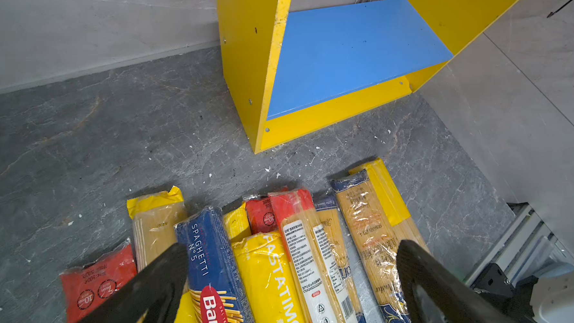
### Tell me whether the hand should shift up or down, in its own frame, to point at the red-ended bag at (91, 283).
down

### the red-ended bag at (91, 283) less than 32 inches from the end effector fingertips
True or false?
true

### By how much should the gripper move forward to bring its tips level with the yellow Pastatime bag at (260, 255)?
approximately 6.4 inches

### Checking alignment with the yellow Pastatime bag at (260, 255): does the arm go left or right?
left

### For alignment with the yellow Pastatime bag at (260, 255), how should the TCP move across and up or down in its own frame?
left by 1.9 inches, then down by 8.9 inches

